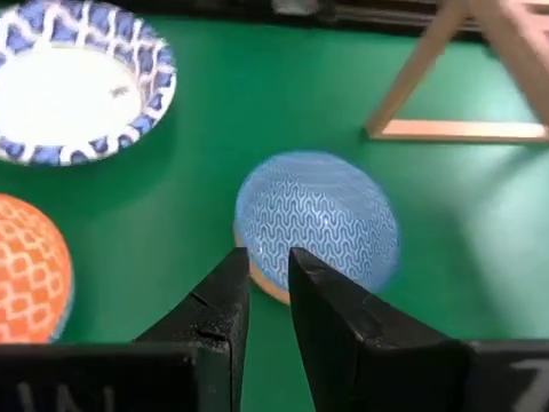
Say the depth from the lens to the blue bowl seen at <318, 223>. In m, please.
0.306

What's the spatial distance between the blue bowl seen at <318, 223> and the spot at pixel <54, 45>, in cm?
29.1

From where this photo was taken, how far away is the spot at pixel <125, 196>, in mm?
294

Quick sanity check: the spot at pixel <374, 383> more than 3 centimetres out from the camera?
Yes.

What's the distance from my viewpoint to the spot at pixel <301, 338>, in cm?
9.6

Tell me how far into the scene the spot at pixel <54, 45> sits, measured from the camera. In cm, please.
32.9

